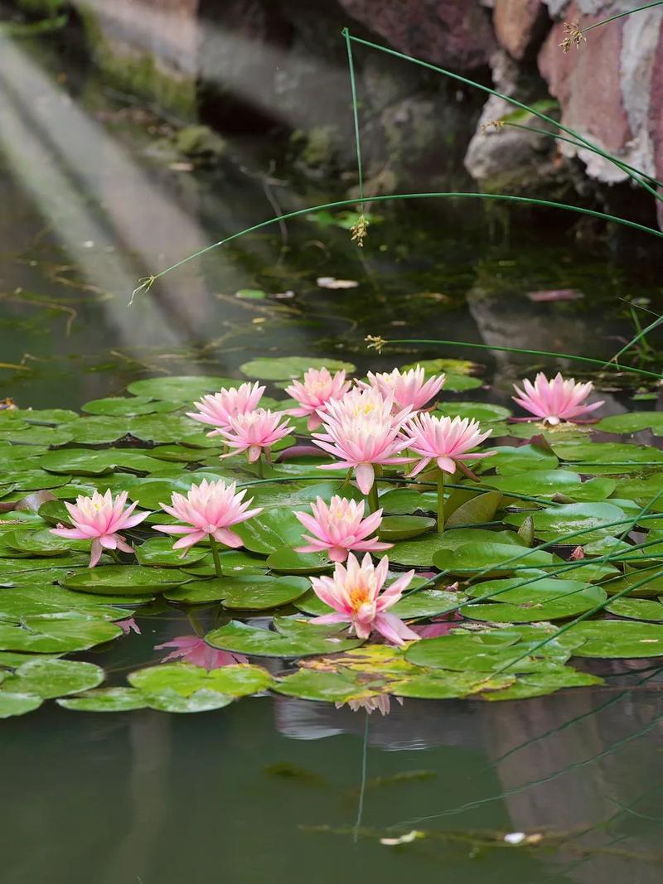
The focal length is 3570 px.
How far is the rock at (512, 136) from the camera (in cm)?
808.8
